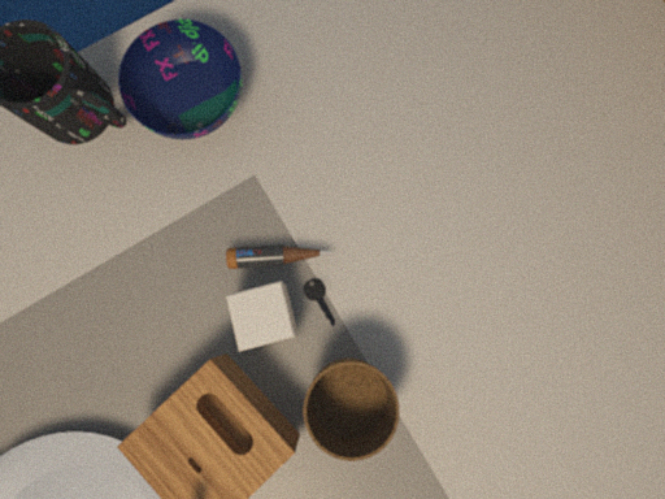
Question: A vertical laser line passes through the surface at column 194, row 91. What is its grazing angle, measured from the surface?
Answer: ~90°

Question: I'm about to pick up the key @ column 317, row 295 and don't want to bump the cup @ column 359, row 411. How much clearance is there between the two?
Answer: ~28 millimeters

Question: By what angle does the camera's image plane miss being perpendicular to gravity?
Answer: ~8°

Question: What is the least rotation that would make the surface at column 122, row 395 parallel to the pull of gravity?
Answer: ~90°

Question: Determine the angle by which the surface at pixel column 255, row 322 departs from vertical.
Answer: ~90°

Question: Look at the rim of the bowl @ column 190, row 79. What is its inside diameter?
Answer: ~100 millimeters

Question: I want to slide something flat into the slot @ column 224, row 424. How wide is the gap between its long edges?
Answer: ~18 millimeters

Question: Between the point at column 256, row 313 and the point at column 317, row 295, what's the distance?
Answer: ~64 millimeters

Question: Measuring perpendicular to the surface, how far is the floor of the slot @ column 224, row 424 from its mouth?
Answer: ~22 millimeters

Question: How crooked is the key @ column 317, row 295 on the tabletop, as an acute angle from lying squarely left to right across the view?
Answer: ~62°

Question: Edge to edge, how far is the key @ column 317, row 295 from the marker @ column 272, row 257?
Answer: ~17 millimeters

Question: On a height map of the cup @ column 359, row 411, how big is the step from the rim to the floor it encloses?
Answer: ~55 millimeters

